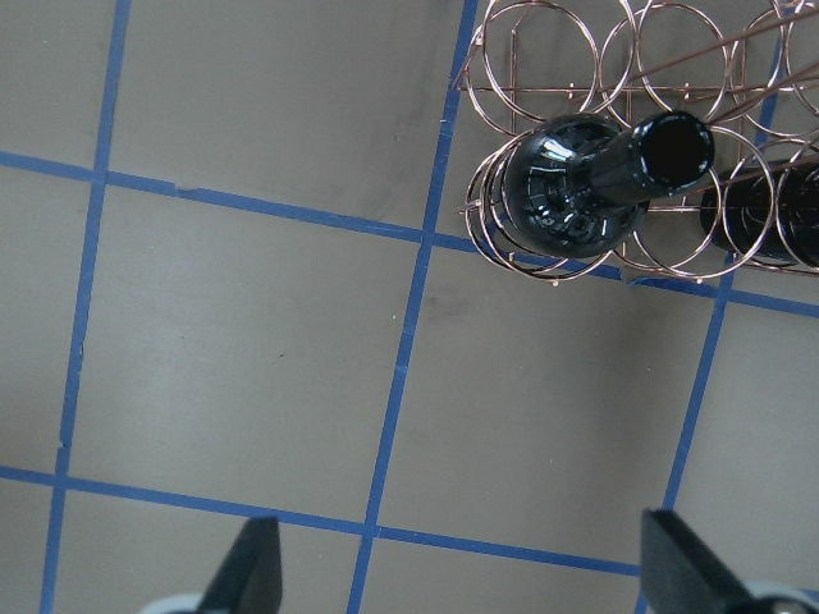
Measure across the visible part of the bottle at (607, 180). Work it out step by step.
Real size: about 6.2 cm
Edge pixels: (606, 118), (610, 249)
Size in the image = sqrt((610 - 606)^2 + (249 - 118)^2) = 131 px
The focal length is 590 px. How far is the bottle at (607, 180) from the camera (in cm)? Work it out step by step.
Depth = focal length * real size / size in the image = 590 * 6.2 / 131 = 27.9 cm
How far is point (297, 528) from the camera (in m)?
0.474
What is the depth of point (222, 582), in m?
0.113
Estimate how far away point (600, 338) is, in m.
0.464
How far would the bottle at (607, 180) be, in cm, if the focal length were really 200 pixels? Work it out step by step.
Depth = focal length * real size / size in the image = 200 * 6.2 / 131 = 9.5 cm
